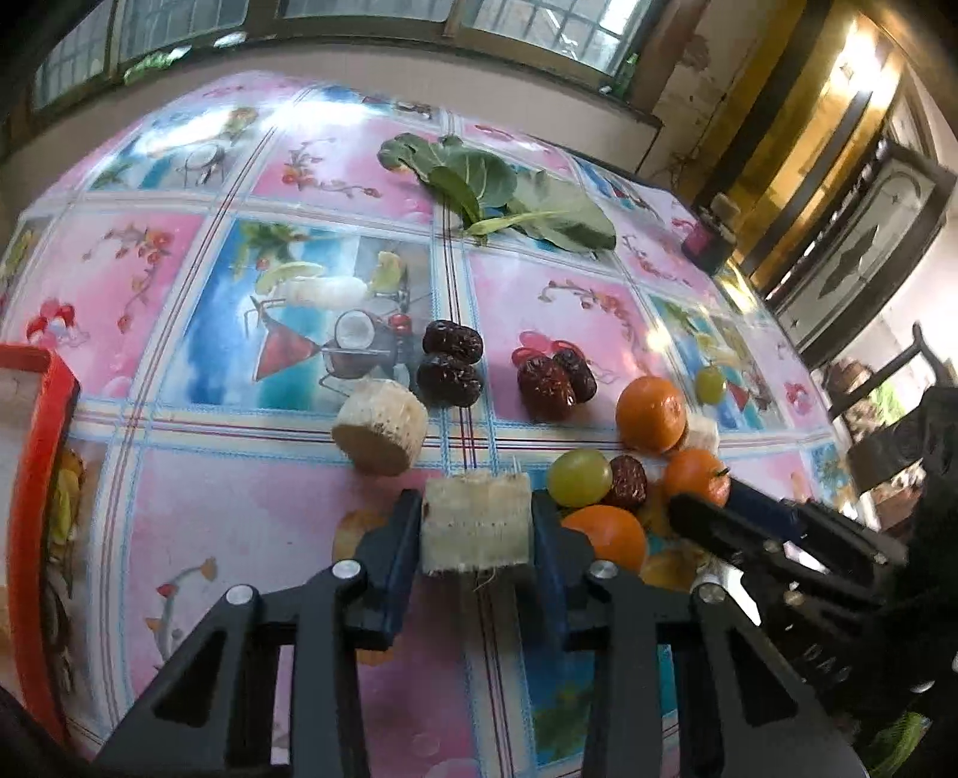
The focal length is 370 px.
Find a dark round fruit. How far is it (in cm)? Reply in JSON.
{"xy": [460, 342], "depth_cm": 15.4}
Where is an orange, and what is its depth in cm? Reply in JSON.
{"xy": [650, 412], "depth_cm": 14.9}
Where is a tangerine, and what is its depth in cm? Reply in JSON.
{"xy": [693, 471], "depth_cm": 13.4}
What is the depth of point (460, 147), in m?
0.260
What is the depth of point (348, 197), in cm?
20.4
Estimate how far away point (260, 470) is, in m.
0.117
